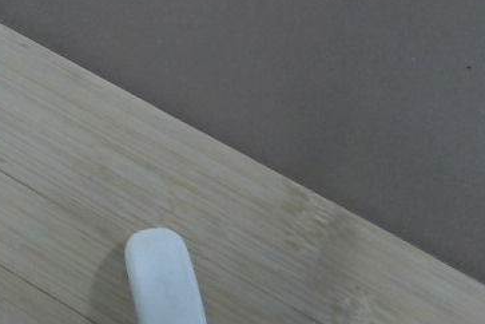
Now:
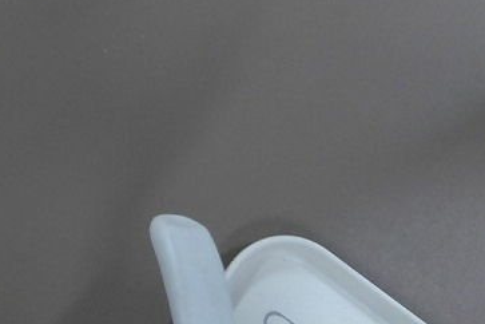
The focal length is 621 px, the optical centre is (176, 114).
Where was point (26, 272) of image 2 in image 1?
out of view
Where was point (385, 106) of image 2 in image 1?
out of view
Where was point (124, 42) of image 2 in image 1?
out of view
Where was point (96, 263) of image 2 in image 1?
out of view
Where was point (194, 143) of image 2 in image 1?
out of view
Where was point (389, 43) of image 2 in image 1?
out of view
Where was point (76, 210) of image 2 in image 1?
out of view
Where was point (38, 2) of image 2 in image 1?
out of view
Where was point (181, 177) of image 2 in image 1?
out of view
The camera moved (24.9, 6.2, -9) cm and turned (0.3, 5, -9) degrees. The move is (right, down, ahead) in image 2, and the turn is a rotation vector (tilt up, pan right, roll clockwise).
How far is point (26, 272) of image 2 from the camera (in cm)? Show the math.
Match in image 1: out of view, so can't triangulate
Estimated depth ≈ 28.4 cm
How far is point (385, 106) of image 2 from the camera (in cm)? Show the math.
Match in image 1: out of view, so can't triangulate
Estimated depth ≈ 34.8 cm
